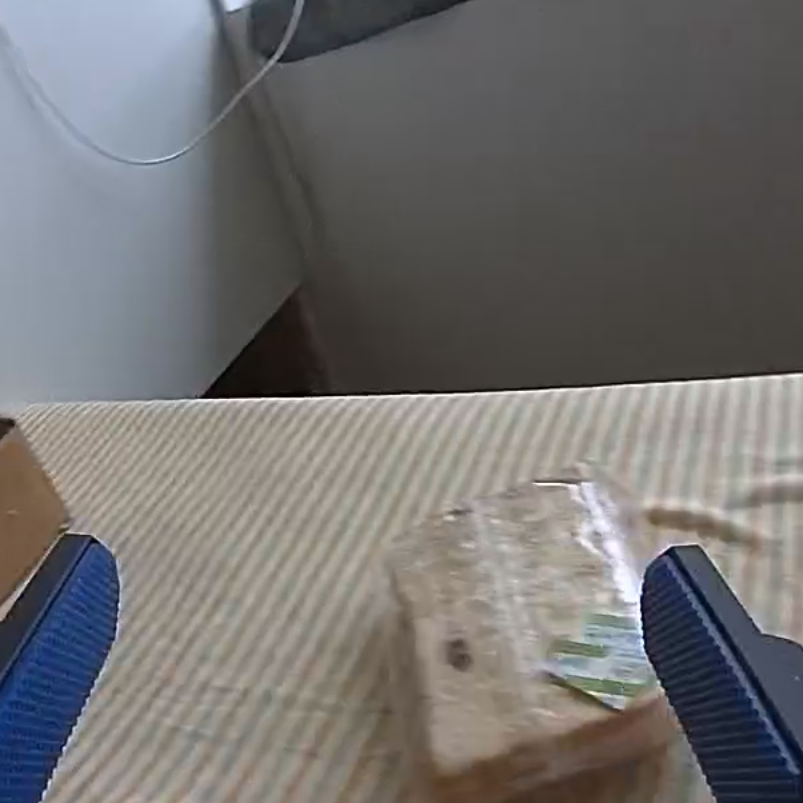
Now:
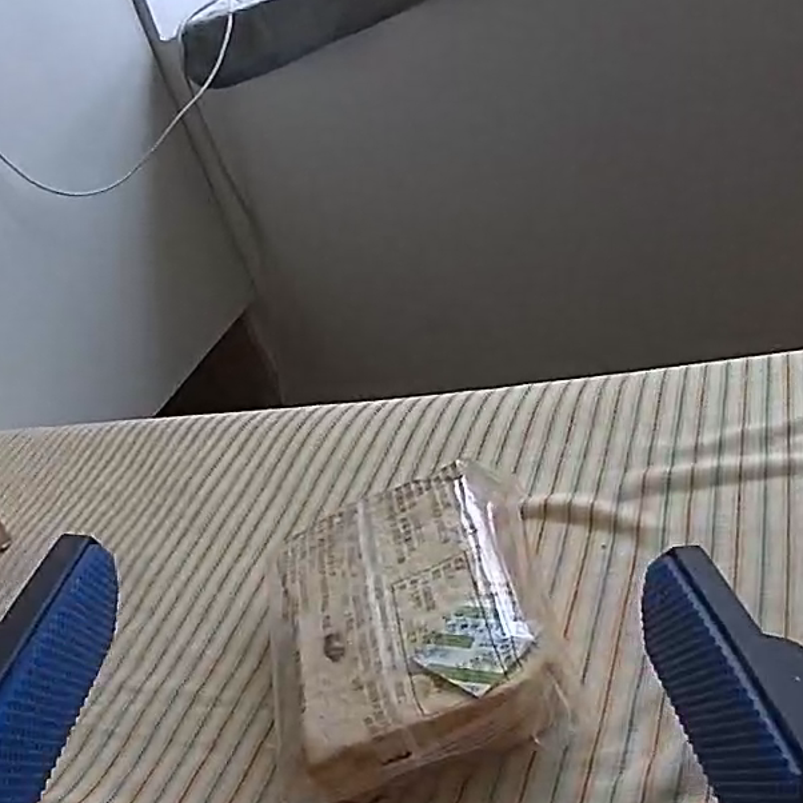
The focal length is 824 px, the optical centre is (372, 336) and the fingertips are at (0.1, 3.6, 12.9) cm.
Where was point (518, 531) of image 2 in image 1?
[638, 538]
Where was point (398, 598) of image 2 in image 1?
[530, 605]
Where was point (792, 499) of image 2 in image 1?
out of view
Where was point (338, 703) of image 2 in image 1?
[467, 714]
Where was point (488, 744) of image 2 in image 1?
[623, 758]
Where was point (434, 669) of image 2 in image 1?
[571, 680]
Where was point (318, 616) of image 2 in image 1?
[440, 621]
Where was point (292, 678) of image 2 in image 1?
[412, 686]
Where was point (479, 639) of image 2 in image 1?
[616, 649]
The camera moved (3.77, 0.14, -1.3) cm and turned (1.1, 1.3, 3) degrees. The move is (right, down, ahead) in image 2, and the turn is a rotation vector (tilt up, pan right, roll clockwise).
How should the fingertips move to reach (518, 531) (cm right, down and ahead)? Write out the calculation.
Match in image 1: (638, 538)
Lens distortion: too large to triangulate
Depth ≈ 27.3 cm
Right of the camera ≈ 5.0 cm
Down from the camera ≈ 6.7 cm
Offset = (right, down, depth) − fingertips = (5.0, 6.7, 27.3) − (0.1, 3.6, 12.9) = (4.9, 3.1, 14.4) cm
Would the fingertips close on that exact spot? no
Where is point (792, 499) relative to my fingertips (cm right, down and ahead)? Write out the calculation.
Match in image 1: out of view, so can't triangulate
Depth ≈ 26.4 cm
Right of the camera ≈ 15.1 cm
Down from the camera ≈ 5.9 cm
Offset = (right, down, depth) − fingertips = (15.1, 5.9, 26.4) − (0.1, 3.6, 12.9) = (15.0, 2.3, 13.5) cm
Would the fingertips close on that exact spot? no
